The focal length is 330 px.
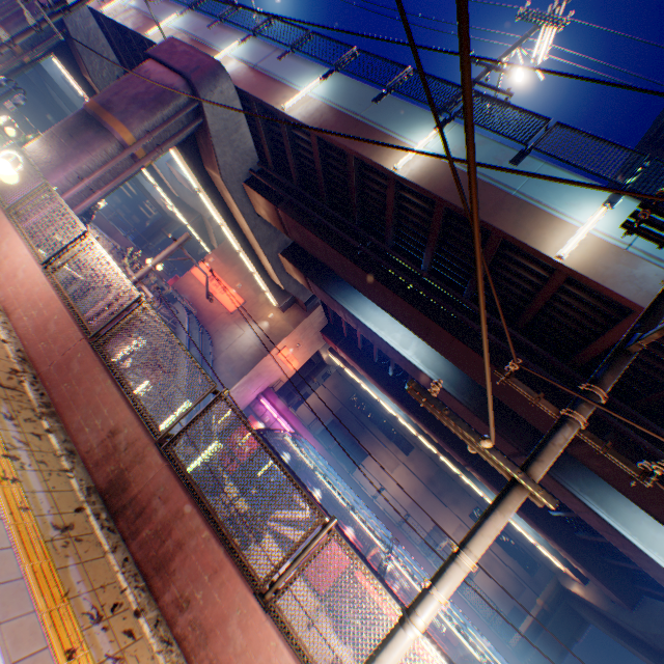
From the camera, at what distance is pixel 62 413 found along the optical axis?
549 centimetres

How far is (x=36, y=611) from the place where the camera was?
310cm

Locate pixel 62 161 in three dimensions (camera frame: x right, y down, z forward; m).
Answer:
(-9.26, -5.87, 11.41)

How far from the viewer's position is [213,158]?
14125 mm

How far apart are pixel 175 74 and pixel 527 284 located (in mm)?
14363

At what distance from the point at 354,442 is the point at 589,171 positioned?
4492 centimetres

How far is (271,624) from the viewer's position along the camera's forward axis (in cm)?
390

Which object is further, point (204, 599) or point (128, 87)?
point (128, 87)

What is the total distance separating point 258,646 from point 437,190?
9883 millimetres

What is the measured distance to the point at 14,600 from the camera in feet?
9.93

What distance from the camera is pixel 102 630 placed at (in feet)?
11.3

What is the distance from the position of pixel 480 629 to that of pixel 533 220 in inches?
997

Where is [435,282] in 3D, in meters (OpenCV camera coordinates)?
(3.55, -1.70, 11.42)

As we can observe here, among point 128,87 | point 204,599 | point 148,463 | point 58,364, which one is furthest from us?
point 128,87

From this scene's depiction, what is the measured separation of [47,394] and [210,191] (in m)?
13.2

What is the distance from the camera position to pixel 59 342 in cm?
610

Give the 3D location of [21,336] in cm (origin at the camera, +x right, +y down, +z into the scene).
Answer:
(-591, 9, 632)

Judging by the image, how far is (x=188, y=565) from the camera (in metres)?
4.27

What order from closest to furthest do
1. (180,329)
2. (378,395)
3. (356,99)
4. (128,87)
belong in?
1. (356,99)
2. (128,87)
3. (180,329)
4. (378,395)

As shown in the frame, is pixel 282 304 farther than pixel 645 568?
Yes

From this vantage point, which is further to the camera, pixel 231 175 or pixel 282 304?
pixel 282 304

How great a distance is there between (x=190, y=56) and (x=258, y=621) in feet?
55.6

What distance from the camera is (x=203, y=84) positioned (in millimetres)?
12008
